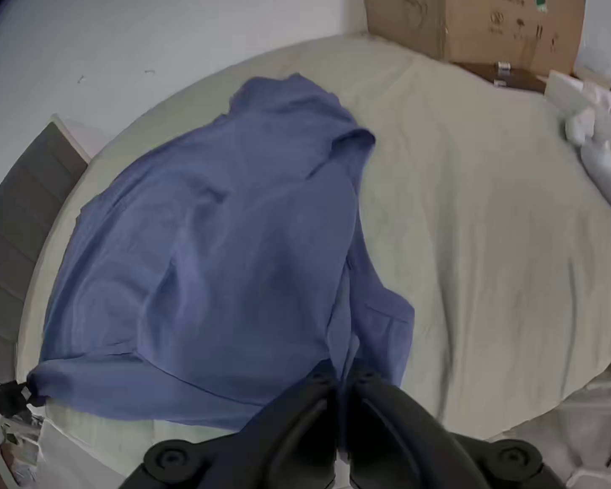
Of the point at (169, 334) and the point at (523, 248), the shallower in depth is the point at (523, 248).
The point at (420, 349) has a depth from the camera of thirteen centimetres.
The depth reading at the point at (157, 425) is fourteen centimetres.
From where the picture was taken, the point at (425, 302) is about fourteen centimetres away.
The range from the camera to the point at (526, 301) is twelve centimetres.
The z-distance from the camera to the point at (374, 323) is fourteen centimetres.
